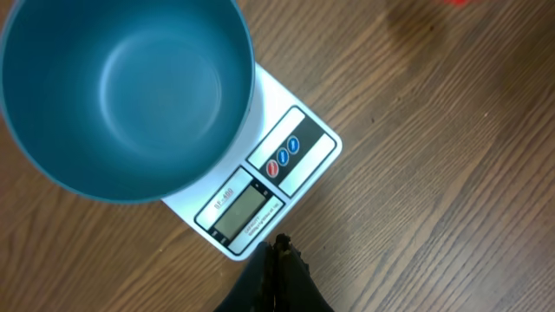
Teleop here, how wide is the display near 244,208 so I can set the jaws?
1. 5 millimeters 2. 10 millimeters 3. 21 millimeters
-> 3. 21 millimeters
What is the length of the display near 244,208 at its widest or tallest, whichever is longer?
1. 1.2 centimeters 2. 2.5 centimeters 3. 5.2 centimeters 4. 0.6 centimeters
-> 3. 5.2 centimeters
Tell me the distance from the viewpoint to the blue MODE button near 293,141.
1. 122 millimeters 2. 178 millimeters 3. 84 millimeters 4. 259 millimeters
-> 4. 259 millimeters
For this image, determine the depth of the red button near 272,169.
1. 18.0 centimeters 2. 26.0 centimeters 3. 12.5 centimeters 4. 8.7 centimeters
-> 2. 26.0 centimeters
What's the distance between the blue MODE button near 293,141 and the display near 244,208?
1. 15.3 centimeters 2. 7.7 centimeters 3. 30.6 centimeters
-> 2. 7.7 centimeters
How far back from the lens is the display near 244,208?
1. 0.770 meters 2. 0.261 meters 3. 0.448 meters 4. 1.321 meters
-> 2. 0.261 meters
